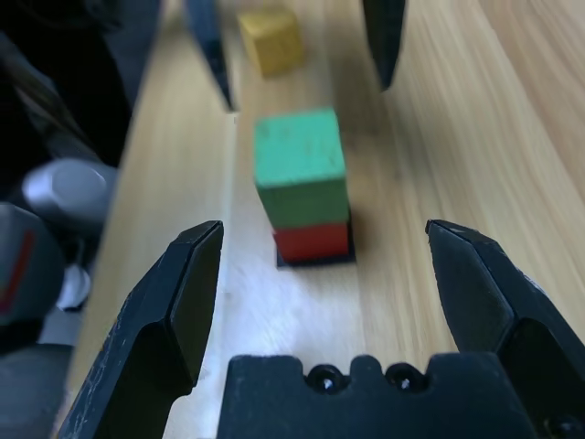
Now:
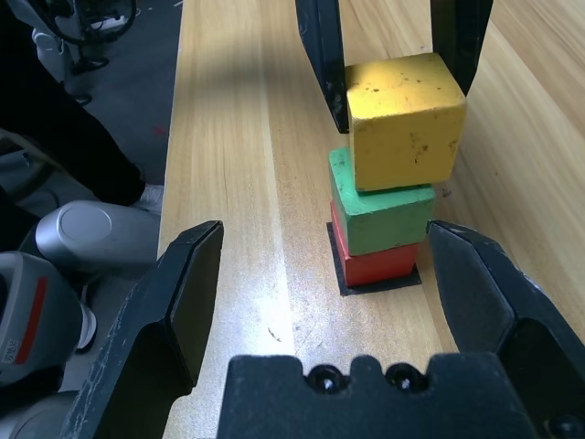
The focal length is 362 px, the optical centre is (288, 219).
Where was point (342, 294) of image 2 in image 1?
[278, 268]
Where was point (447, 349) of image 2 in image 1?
[366, 330]
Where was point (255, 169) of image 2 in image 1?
[221, 140]
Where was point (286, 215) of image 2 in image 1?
[241, 187]
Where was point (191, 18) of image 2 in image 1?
out of view
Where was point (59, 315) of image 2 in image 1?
[43, 267]
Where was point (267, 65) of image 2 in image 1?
hidden
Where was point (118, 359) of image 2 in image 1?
on the gripper
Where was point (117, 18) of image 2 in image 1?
out of view
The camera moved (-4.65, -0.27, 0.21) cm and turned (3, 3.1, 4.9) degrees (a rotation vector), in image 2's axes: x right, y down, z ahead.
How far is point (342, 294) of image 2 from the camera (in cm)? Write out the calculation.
Match in image 1: (278, 268)
Lens distortion: small
Corrected for the turn = (278, 268) rotated by (-3, -3.1, -4.9) degrees = (263, 289)
Shift in x = 263 - 342 = -79 px
Pixels from centre = 263 - 288 = -25 px
Depth = (focal length × move right - pixels from centre × move ahead) / shift = (362 × (-4.65) - (-25) × 0.21) / (-79) = (-1683.3 - (-5.25)) / (-79) = -1678.05 / (-79) = 21.2 cm
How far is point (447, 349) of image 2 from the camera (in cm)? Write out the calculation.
Match in image 1: (366, 330)
Lens distortion: small
Corrected for the turn = (366, 330) rotated by (-3, -3.1, -4.9) degrees = (357, 343)
Shift in x = 357 - 447 = -90 px
Pixels from centre = 357 - 288 = 69 px
Depth = (focal length × move right - pixels from centre × move ahead) / shift = (362 × (-4.65) - 69 × 0.21) / (-90) = (-1683.3 - 14.49) / (-90) = -1697.79 / (-90) = 18.9 cm
